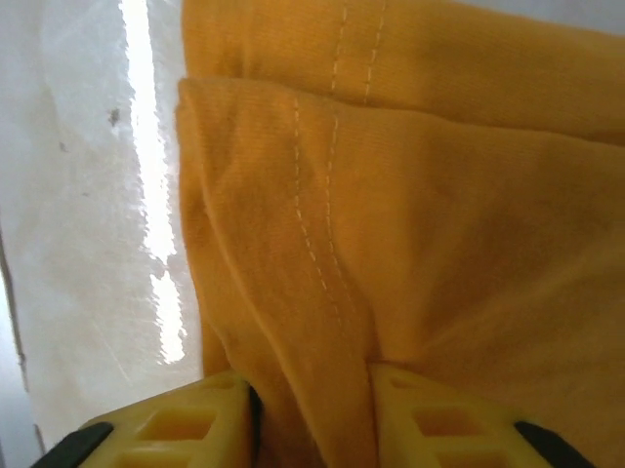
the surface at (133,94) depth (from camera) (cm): 7.9
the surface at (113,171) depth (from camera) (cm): 8.2
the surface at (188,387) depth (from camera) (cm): 7.8
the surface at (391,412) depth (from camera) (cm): 6.8
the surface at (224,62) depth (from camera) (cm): 7.6
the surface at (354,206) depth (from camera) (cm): 8.2
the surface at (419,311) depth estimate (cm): 8.6
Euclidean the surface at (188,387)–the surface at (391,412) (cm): 4.0
